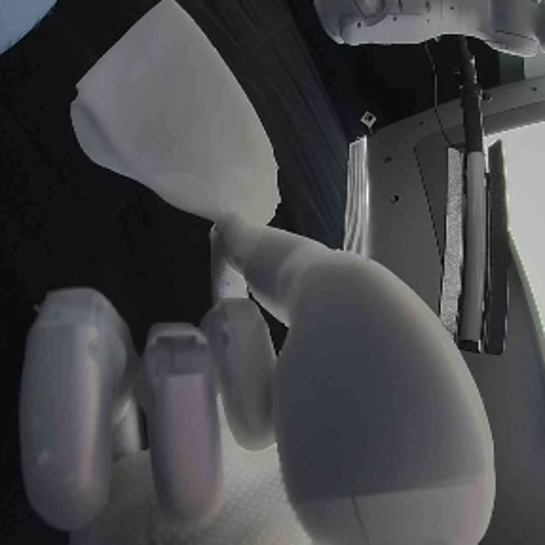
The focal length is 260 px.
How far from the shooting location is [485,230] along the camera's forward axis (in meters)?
0.387

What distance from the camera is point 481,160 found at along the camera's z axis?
424 mm

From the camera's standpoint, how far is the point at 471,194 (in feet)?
1.393

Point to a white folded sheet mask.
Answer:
[177, 130]

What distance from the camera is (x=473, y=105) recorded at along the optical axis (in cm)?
44.6

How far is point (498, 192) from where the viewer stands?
38.0 centimetres

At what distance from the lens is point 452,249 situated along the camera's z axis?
16.99 inches

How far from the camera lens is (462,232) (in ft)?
1.396
